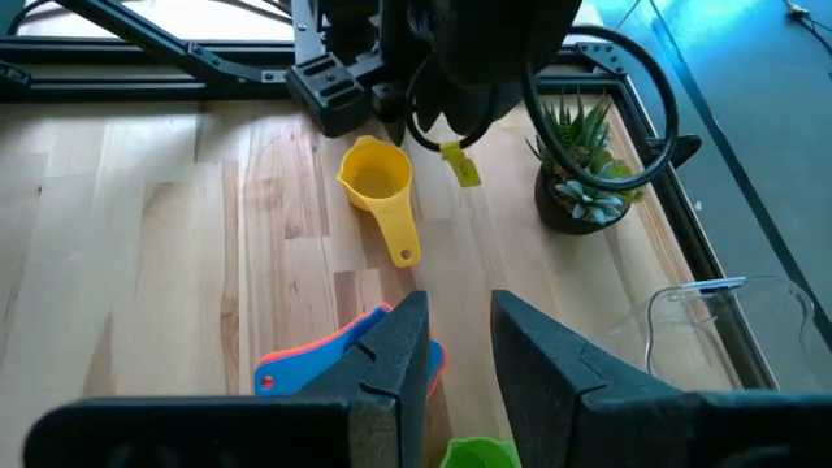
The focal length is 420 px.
- Would you say the yellow cup is less than 0.77 m from the gripper's fingertips? Reply YES or NO.
- YES.
